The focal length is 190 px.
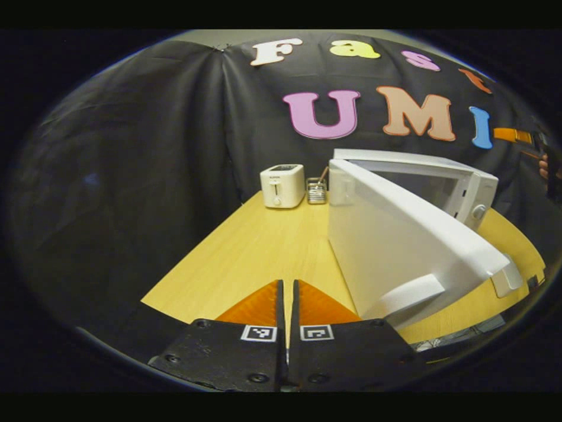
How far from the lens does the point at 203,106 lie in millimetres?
677

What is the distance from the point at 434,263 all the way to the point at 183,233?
825 millimetres

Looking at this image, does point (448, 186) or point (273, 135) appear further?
point (273, 135)

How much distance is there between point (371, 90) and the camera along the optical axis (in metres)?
0.586

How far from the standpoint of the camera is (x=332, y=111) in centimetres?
68.3

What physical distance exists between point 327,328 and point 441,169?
0.447 meters

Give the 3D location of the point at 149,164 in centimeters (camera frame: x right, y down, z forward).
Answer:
(-47.3, -19.1, 54.1)

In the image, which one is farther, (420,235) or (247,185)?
(247,185)

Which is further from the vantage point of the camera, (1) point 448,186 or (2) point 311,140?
(2) point 311,140

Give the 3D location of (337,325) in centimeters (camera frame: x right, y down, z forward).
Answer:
(2.5, 5.9, 6.8)

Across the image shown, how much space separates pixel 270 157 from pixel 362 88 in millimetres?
570

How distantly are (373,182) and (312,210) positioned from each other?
1.646ft

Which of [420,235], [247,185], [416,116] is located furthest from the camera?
[247,185]

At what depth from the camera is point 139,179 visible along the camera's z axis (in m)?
0.515

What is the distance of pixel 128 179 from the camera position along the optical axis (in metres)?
0.475

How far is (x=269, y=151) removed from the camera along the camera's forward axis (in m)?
0.849

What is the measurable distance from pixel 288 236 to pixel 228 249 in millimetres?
169

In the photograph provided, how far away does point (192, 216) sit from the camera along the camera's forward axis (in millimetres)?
763

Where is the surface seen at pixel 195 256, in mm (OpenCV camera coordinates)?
(-228, 135, 455)

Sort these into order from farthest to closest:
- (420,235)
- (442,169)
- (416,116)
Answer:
(416,116), (442,169), (420,235)

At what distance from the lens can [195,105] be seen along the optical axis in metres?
0.639

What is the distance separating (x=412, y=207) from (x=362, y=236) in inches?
4.34

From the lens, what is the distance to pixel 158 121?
0.520 m
